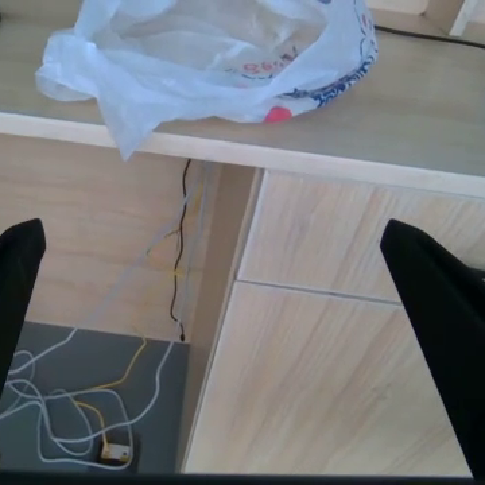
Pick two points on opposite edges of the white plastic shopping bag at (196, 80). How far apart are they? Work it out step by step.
True size ≈ 27.7 cm
Edge pixels: (37, 80), (359, 80)
Size in the image = 359 − 37 = 322 px
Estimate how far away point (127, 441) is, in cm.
112.5
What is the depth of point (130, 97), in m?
0.31
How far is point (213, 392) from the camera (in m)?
0.60
